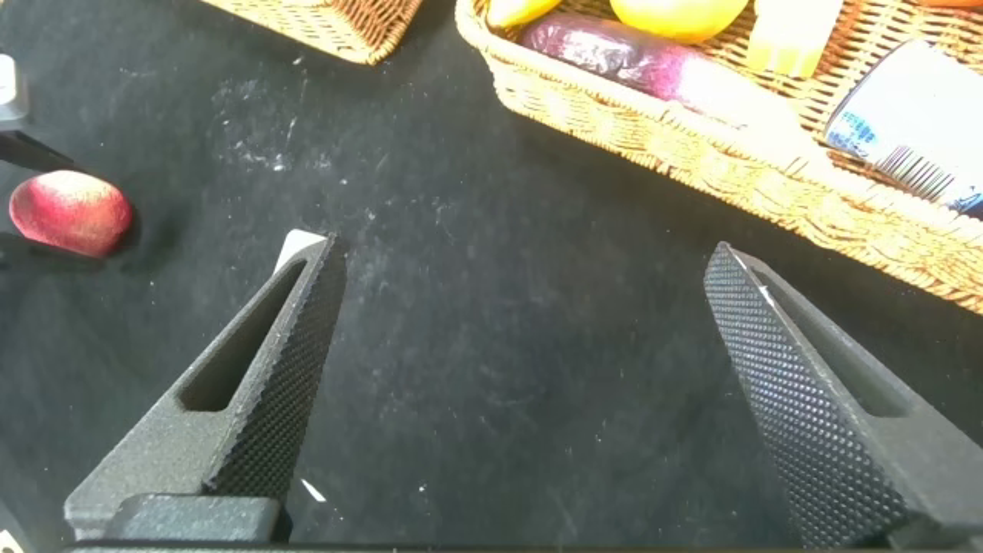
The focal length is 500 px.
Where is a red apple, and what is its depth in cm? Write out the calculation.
Position in the image: (69, 208)
Opposite edges: (60, 246), (81, 173)
Span in pixels = sqrt((81 - 60)^2 + (246 - 173)^2) = 76 px
Physical span: about 6.1 cm
Depth = focal length * physical span / span in pixels = 500 * 6.1 / 76 = 40.1 cm
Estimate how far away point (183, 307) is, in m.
0.381
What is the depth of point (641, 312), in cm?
26.5
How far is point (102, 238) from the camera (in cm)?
40.3
